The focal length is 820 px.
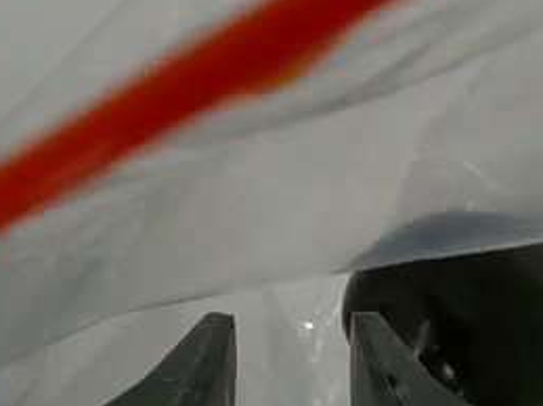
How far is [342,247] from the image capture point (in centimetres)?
27.4

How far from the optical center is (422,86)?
25.8cm

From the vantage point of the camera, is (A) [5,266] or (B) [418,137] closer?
(B) [418,137]

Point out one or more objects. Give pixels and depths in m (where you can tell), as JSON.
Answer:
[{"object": "small dark round fruit", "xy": [491, 325], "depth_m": 0.195}, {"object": "strip", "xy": [271, 34]}]

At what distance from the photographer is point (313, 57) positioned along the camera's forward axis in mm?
288

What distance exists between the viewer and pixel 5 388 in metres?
0.419

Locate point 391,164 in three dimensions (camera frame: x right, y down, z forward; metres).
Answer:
(0.039, -0.012, 0.264)

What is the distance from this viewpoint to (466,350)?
0.195 meters

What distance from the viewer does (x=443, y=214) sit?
248 mm

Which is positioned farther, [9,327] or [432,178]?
[9,327]

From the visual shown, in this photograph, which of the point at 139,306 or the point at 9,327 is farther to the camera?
the point at 9,327

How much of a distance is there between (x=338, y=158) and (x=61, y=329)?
17.9cm

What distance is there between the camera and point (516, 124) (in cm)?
23.9

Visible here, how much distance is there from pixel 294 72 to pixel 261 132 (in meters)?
0.027

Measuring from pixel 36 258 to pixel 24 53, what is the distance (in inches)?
4.07

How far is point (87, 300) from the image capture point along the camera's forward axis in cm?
37.6

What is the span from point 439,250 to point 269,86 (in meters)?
0.103

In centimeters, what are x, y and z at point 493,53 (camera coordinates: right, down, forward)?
(6.7, -4.5, 24.3)
